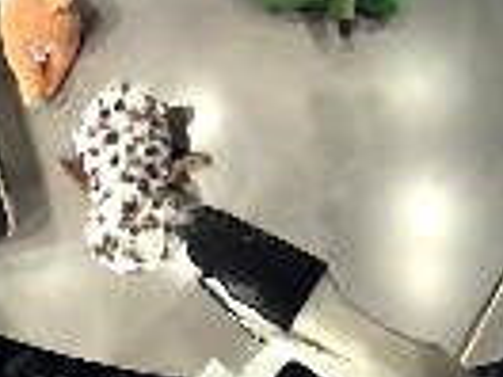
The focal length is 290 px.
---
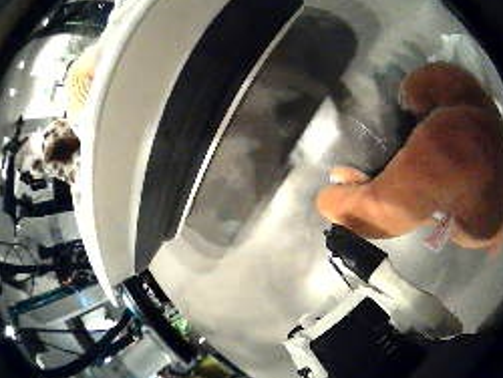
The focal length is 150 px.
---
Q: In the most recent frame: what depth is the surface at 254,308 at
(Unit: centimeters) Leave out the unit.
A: 16.0
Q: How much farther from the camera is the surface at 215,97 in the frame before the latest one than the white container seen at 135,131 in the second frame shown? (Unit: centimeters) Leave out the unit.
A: 22.8
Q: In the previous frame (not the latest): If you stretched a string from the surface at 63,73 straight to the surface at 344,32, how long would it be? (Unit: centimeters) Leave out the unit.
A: 28.9
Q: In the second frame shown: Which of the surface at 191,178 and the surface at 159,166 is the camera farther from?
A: surface at 191,178
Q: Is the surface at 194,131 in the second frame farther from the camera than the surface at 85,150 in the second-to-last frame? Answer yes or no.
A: no
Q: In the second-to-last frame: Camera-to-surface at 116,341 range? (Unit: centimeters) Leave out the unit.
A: 31.5
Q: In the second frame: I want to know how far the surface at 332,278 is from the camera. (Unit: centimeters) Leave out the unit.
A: 11.8
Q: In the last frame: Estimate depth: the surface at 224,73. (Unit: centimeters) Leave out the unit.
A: 7.9
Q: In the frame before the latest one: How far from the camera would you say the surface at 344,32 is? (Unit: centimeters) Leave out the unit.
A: 22.6
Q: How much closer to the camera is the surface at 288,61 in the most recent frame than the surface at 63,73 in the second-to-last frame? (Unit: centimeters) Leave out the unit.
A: 14.5
